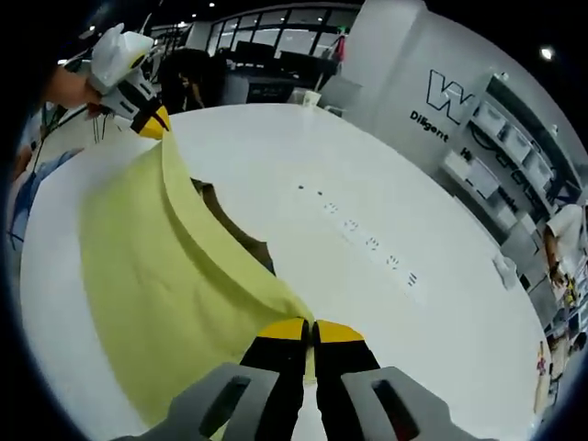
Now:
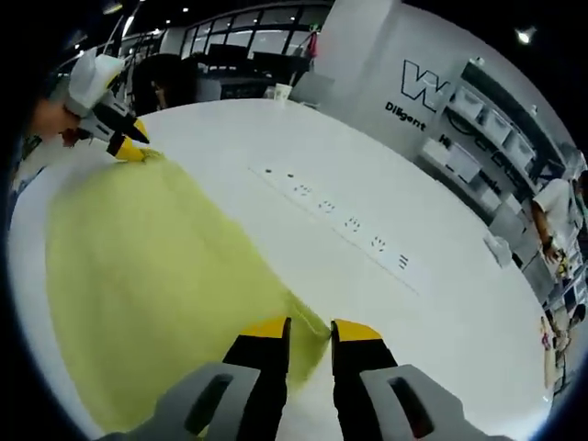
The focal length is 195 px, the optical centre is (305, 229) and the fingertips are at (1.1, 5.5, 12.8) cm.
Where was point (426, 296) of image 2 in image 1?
[429, 312]
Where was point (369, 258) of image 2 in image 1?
[382, 275]
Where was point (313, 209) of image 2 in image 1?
[339, 226]
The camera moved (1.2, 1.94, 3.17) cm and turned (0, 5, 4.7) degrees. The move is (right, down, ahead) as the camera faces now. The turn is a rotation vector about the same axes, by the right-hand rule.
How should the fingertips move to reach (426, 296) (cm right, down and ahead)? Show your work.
Same point in image 1: (429, 312)
Lens distortion: too large to triangulate
Depth ≈ 20.2 cm
Right of the camera ≈ 15.4 cm
Down from the camera ≈ 8.4 cm
From the fingertips = (right, down, depth) - fingertips = (15.4, 8.4, 20.2) - (1.1, 5.5, 12.8) = (14.3, 2.9, 7.4) cm
If I closed now, would that point be between the fingertips? no
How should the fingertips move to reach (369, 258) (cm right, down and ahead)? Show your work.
Same point in image 1: (382, 275)
Lens distortion: too large to triangulate
Depth ≈ 21.7 cm
Right of the camera ≈ 7.5 cm
Down from the camera ≈ 3.3 cm
From the fingertips = (right, down, depth) - fingertips = (7.5, 3.3, 21.7) - (1.1, 5.5, 12.8) = (6.4, -2.2, 8.9) cm
If I closed now, would that point be between the fingertips? no
